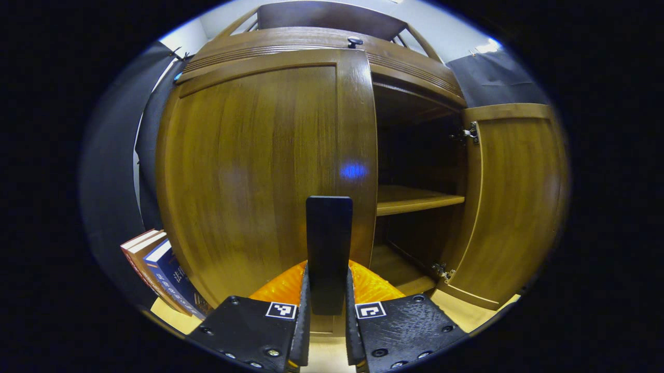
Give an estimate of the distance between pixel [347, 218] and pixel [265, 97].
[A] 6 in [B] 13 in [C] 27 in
[A]

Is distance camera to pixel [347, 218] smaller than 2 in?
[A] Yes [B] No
[B]

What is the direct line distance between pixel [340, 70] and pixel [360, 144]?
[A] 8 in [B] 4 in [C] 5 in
[B]

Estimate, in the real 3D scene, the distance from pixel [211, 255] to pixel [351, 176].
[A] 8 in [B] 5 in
[A]

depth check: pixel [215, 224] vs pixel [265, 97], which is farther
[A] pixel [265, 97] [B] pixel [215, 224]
[B]

